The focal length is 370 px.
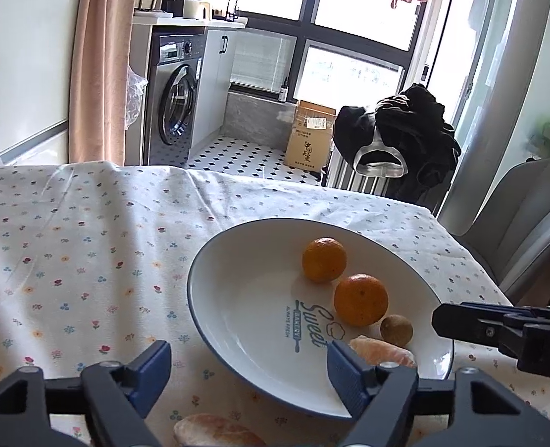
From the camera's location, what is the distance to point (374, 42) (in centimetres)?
243.6

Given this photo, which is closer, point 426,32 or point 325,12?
point 426,32

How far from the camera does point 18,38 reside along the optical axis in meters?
0.67

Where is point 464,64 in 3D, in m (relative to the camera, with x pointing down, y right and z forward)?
(-0.735, 0.862, 1.401)

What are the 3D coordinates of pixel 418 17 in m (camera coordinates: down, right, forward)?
(-1.496, 1.043, 2.208)

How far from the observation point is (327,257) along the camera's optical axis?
31.6cm

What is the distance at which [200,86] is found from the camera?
2101 mm

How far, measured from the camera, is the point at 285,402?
0.589ft

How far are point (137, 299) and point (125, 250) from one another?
6.7 cm

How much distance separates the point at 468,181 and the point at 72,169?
49.98 inches

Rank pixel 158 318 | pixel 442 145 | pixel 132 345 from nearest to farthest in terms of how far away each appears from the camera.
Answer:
pixel 132 345
pixel 158 318
pixel 442 145

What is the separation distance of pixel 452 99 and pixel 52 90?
161.9cm

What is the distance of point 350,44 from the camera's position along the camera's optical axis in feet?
8.12

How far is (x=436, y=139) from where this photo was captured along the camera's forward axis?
3.708ft

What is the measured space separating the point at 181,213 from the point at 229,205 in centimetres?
6.1

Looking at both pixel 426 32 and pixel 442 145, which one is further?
pixel 426 32

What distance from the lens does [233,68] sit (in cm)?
270.2

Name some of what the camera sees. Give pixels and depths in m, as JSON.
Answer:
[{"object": "small round brown fruit", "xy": [396, 329], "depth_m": 0.269}, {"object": "floral-print white tablecloth", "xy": [32, 251], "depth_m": 0.282}]
